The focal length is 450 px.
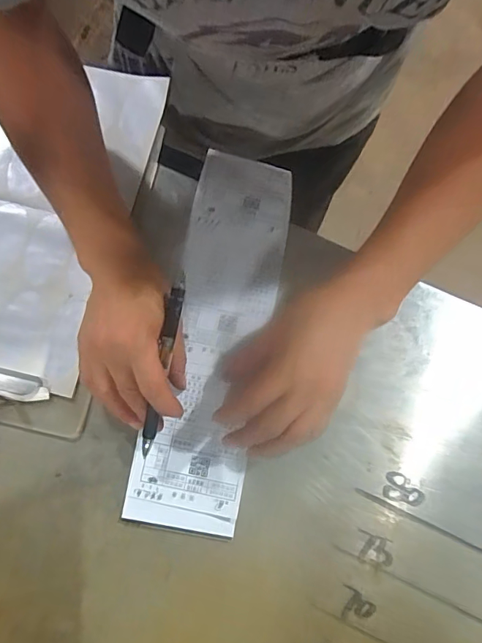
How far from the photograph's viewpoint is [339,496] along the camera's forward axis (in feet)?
1.231

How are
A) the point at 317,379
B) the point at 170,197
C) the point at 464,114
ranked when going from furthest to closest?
the point at 170,197, the point at 464,114, the point at 317,379

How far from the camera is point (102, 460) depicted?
0.375 meters

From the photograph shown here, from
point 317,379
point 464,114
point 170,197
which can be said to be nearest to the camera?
point 317,379

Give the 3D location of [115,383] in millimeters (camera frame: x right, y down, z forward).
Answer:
(-99, 50, 346)

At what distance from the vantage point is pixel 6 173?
0.436 m

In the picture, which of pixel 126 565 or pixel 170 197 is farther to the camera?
pixel 170 197

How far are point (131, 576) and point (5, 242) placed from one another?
321 mm

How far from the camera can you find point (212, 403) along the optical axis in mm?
386

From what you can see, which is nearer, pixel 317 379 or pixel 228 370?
pixel 317 379

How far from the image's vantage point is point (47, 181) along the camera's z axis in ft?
1.212

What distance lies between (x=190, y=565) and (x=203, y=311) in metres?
0.216

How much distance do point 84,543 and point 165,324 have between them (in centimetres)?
19.7

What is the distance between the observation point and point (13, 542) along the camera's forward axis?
35.3 cm

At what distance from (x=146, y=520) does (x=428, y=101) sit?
134.6 centimetres

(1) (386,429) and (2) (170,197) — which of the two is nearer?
(1) (386,429)

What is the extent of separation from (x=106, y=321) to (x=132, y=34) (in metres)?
0.330

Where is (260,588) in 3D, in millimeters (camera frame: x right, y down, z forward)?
(16, 219, 352)

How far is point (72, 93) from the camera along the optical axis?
0.369 metres

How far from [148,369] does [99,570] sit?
17.7 cm

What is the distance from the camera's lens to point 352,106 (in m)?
0.578

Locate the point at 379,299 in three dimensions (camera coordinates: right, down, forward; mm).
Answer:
(104, -14, 360)

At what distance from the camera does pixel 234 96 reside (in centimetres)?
53.3
